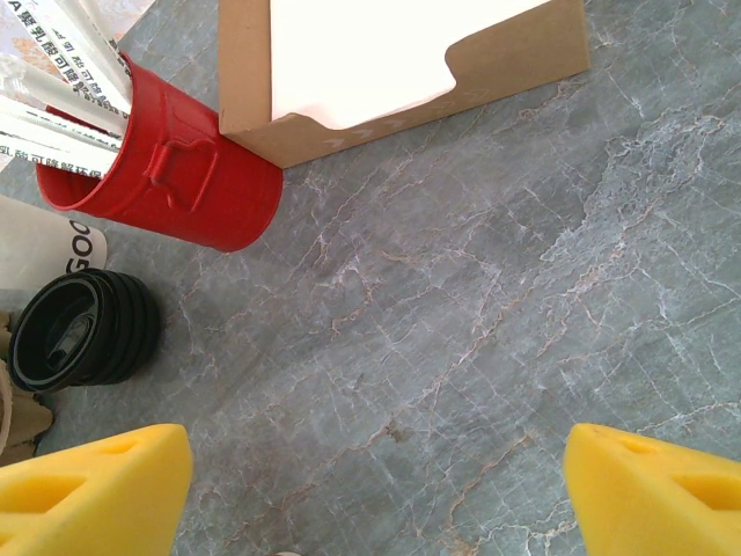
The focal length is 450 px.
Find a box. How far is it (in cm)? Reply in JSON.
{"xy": [538, 46], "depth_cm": 21.0}
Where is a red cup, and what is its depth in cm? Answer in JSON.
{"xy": [181, 182], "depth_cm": 25.2}
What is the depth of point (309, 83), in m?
0.309
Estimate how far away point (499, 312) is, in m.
0.233
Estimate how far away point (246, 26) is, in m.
0.315
